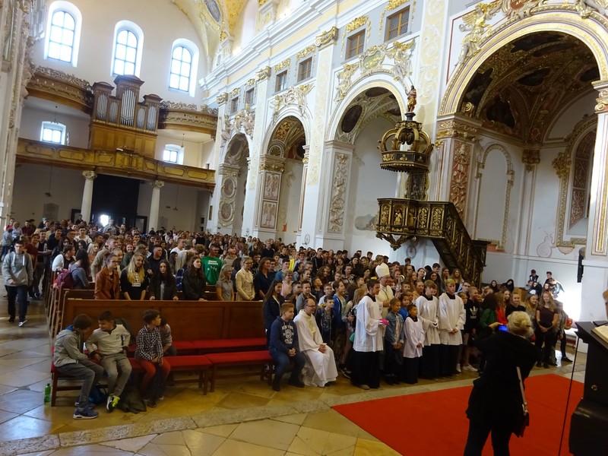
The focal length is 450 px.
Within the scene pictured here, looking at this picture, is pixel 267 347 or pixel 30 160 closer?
pixel 267 347

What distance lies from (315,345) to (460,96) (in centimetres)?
739

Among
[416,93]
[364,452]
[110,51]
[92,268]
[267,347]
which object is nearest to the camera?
[364,452]

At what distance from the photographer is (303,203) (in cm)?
1558

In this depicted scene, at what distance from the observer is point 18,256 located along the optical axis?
7109mm

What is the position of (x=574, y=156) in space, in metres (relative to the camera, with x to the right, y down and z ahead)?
(7.44, -1.97, 12.23)

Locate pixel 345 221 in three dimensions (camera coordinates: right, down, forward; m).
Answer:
(1.40, -0.22, 15.05)

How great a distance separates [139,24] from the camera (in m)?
24.7

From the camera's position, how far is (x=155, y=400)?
189 inches

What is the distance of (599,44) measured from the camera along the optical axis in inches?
318

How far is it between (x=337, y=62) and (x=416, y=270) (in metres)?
7.71

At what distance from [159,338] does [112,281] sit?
1560 millimetres

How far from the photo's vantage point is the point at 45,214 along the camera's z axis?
2294cm

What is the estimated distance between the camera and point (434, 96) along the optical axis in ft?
36.4

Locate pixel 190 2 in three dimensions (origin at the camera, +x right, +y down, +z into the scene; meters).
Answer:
(-6.31, -12.52, 24.73)

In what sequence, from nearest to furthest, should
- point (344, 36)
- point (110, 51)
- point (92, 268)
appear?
1. point (92, 268)
2. point (344, 36)
3. point (110, 51)

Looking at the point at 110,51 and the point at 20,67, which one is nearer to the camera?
the point at 20,67

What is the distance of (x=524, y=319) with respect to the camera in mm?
3311

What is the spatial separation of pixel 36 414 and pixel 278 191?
1569 cm

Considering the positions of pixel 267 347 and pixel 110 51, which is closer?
pixel 267 347

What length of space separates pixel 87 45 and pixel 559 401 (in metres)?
25.7

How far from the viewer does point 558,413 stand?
5.55m

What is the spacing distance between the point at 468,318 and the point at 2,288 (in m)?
10.2
